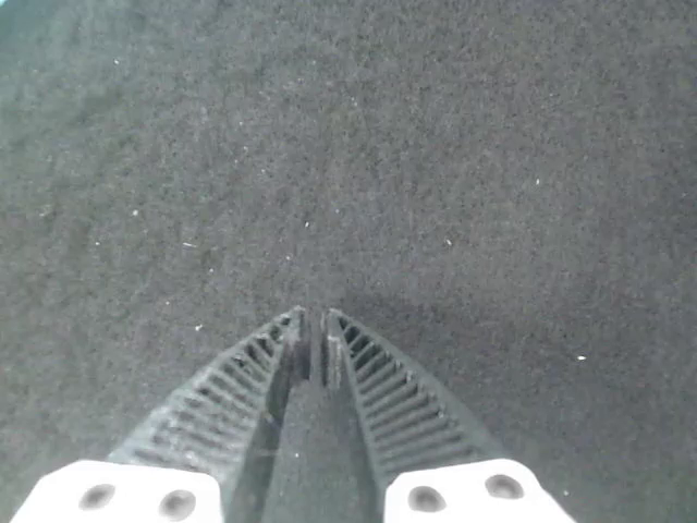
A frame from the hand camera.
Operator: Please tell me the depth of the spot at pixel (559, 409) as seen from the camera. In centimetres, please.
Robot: approx. 14.1 centimetres
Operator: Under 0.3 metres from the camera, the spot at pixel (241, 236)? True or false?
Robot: true
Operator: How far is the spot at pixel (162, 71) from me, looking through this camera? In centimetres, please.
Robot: approx. 15.5 centimetres
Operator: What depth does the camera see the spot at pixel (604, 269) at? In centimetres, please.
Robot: approx. 14.4 centimetres
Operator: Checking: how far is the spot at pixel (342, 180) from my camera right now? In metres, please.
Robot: approx. 0.150 metres
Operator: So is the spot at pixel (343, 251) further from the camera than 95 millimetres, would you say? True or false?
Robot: true
